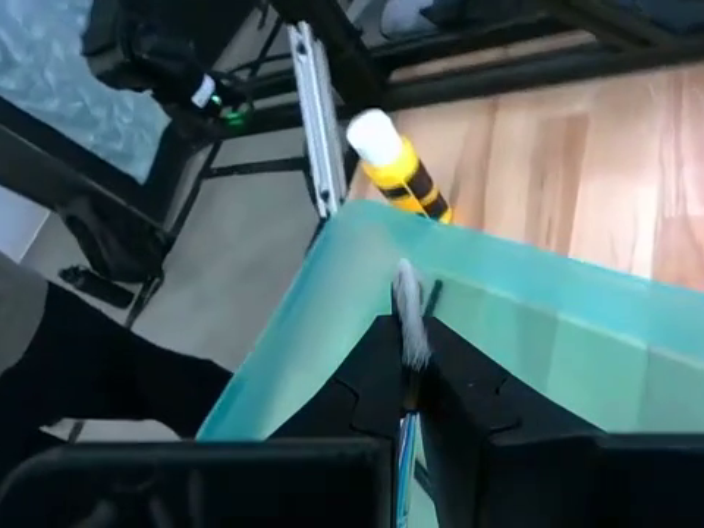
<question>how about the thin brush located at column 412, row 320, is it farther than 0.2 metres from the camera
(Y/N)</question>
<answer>N</answer>
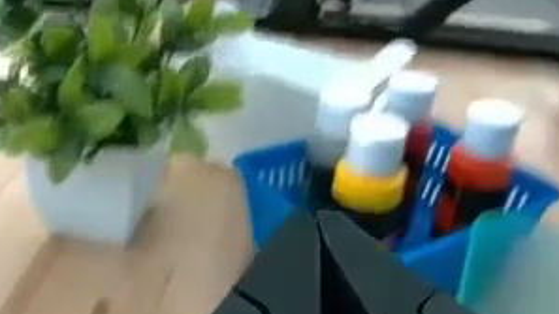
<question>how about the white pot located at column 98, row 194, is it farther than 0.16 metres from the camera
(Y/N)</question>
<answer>Y</answer>
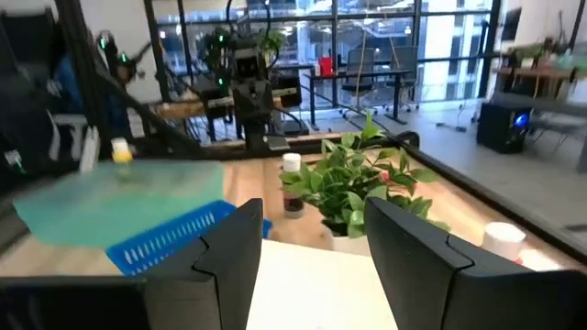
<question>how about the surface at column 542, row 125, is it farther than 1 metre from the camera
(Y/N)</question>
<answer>Y</answer>
